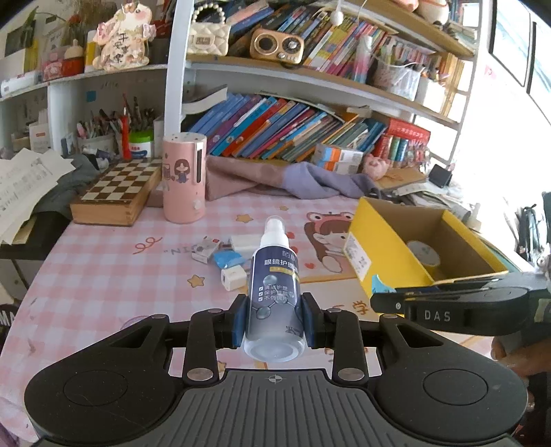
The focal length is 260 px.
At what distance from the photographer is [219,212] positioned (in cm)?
53.6

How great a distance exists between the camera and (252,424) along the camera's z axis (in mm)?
44

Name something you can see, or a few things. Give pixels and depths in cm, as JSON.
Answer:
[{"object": "pink cylinder", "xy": [184, 177], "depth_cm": 42.9}, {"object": "chessboard box", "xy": [117, 192], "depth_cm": 44.6}, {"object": "dark blue spray bottle", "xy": [274, 282], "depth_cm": 13.7}]

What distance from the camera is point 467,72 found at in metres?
0.62

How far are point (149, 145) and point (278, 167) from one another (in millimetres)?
374

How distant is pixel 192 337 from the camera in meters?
0.08

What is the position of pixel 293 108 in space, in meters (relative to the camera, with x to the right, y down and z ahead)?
(0.049, -0.374, 0.678)

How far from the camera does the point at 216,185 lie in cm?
57.7

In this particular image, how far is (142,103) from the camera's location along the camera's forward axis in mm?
712

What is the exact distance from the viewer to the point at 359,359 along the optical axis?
0.07m

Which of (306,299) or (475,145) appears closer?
(306,299)

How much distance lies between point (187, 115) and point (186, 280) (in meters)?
0.51

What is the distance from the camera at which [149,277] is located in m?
0.35

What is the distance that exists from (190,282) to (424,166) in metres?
0.86

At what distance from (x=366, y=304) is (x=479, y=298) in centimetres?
29.1

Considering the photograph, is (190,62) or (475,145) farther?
(475,145)

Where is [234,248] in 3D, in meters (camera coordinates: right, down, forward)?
(-0.068, 0.018, 0.409)

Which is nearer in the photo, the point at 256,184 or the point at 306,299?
the point at 306,299
